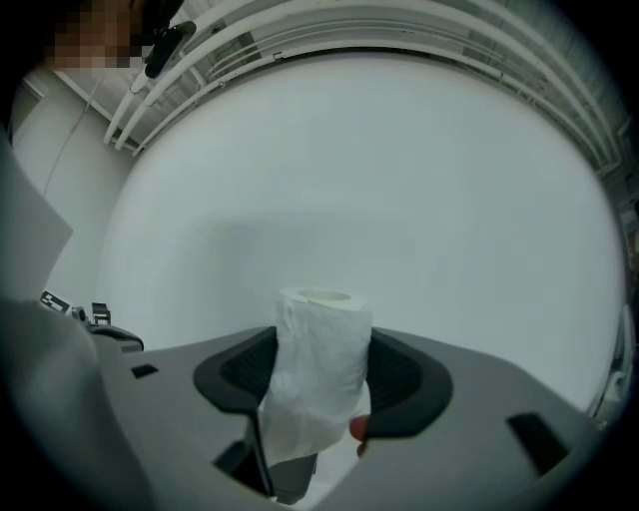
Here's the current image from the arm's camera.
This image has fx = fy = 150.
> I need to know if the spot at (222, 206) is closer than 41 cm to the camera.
Yes
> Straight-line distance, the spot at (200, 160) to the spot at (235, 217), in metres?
0.329 m
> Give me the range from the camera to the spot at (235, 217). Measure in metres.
About 0.254 m.
